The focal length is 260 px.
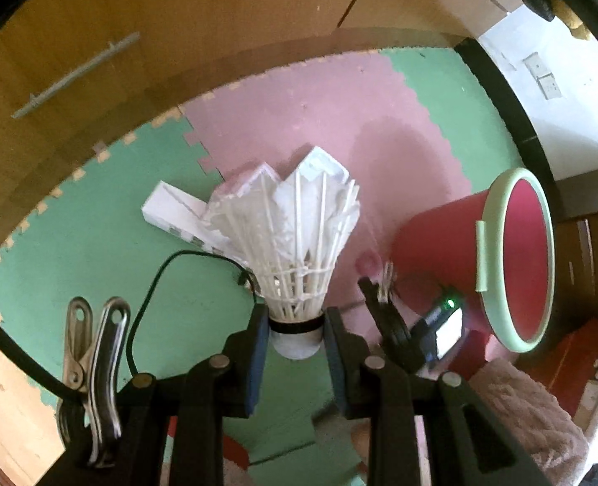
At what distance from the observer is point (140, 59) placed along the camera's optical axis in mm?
192

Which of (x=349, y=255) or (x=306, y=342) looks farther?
(x=349, y=255)

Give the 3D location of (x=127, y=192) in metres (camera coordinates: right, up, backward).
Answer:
(-0.276, 0.082, -0.344)

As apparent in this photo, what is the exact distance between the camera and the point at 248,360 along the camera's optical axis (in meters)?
0.081

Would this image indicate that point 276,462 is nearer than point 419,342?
No

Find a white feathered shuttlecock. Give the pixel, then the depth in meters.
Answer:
[293, 237], 0.104 meters

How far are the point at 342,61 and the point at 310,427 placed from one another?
78.0 cm

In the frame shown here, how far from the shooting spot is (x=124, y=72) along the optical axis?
19.2 centimetres

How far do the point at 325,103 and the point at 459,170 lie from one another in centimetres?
39.1

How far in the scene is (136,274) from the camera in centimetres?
33.7

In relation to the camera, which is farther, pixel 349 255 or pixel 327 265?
pixel 349 255

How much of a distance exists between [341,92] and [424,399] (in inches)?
21.92

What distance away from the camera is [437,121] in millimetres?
560

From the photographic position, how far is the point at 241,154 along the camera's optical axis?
0.403 metres

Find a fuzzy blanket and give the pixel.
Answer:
(526, 413)

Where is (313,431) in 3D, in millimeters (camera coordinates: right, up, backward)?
(29, -355, -389)

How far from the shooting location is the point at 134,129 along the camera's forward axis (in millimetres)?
349

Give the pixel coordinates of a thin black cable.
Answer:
[155,282]

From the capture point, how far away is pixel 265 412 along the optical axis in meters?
0.371

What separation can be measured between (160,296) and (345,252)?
312mm
